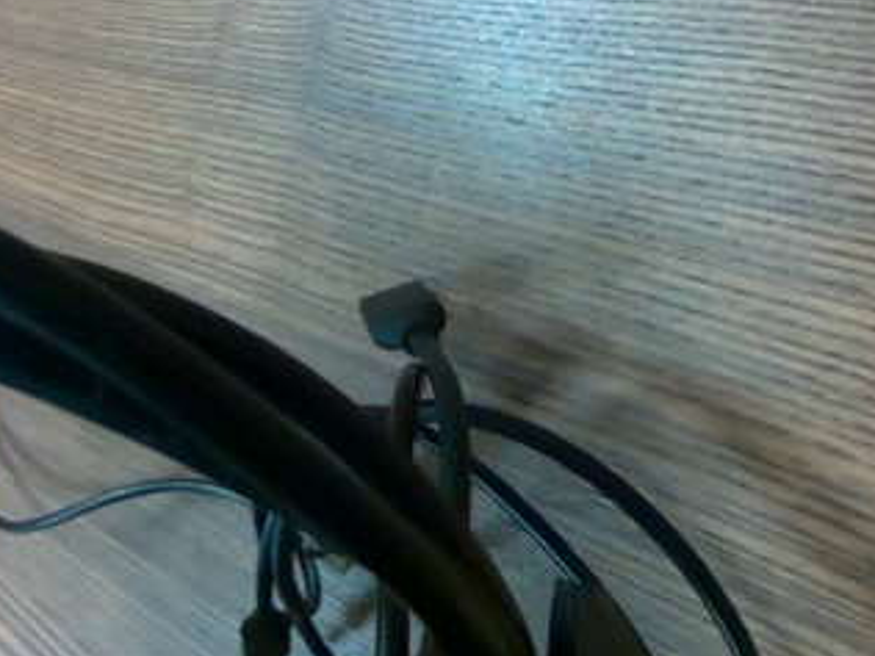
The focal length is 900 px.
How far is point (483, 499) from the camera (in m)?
0.189
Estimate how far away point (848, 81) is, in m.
0.153
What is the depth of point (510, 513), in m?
0.185
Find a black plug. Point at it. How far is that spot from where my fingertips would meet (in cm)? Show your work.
Where the fingertips would meet: at (534, 626), depth ~ 9.5 cm
Black plug: at (400, 311), depth ~ 19.2 cm
Ahead = object depth - fingertip depth = 19.2 - 9.5 = 9.7 cm
Right of the fingertips ~ -2.9 cm
Down from the fingertips ~ -3.2 cm
Straight-line distance = sqrt(ahead**2 + right**2 + down**2) = sqrt(9.7**2 + (-2.9)**2 + (-3.2)**2) = 10.6 cm
